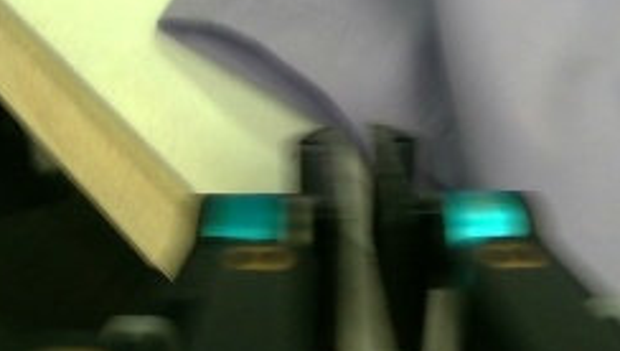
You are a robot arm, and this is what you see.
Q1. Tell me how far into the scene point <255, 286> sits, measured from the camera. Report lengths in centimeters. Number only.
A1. 6.6

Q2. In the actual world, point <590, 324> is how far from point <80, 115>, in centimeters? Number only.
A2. 14.6

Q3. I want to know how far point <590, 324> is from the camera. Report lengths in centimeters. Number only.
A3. 6.1

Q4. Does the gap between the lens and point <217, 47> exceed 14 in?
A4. no

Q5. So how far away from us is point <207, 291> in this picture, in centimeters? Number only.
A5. 6.6

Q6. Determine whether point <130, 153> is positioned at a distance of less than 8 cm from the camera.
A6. no

